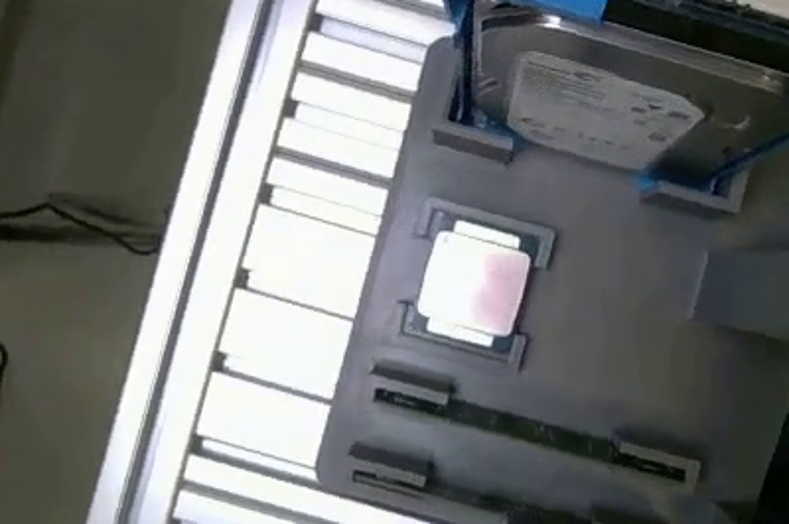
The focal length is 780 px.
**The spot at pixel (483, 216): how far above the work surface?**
1.9 cm.

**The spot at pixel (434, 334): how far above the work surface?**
1.8 cm.

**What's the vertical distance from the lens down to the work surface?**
35.2 cm.

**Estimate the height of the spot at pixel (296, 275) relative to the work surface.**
0.0 cm.

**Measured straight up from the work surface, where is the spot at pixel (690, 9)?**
15.6 cm.

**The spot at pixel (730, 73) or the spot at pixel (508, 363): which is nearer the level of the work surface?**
The spot at pixel (508, 363).

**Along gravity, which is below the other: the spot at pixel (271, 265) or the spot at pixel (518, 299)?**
The spot at pixel (271, 265).

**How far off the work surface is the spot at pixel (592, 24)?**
15.5 cm.

